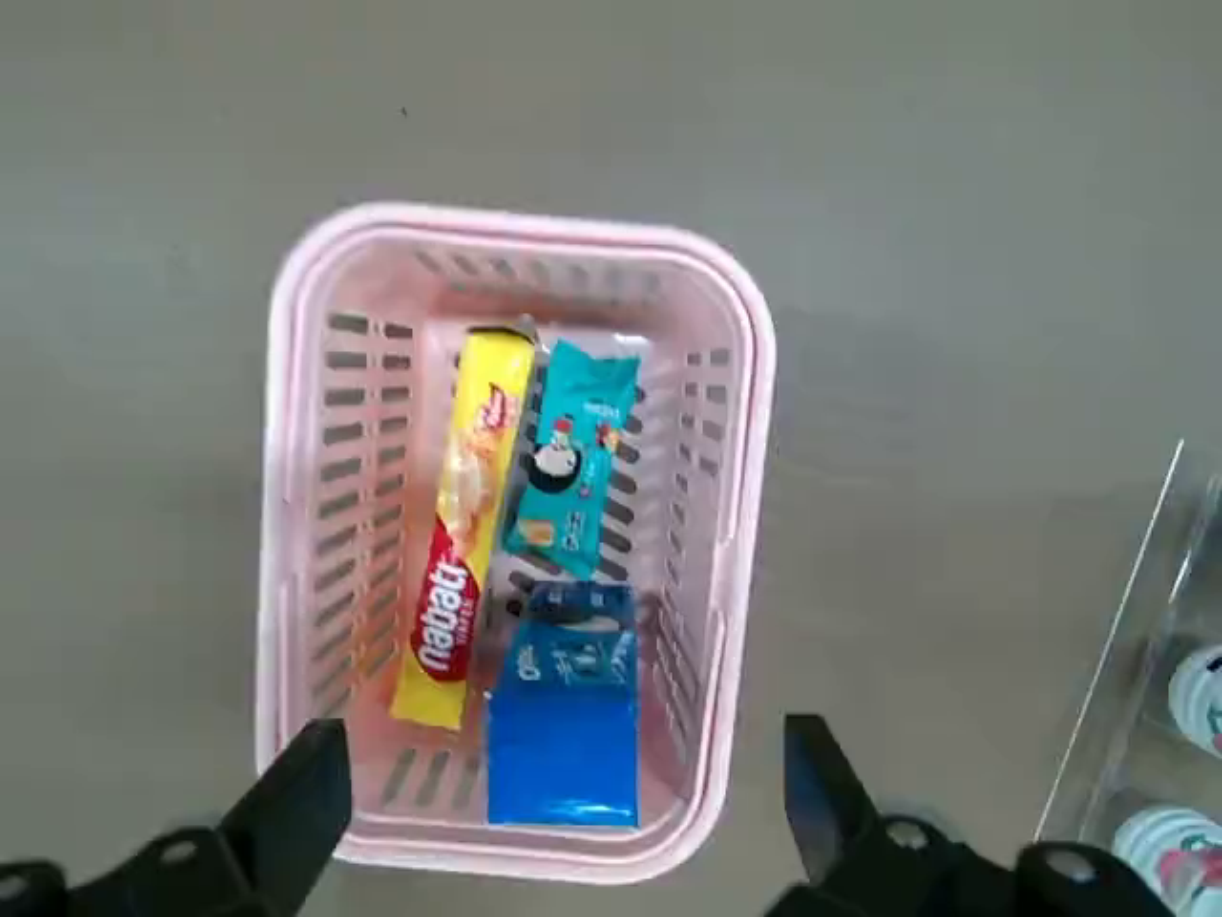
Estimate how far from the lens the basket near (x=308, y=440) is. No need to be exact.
12 inches
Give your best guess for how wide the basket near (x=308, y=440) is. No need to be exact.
8 inches
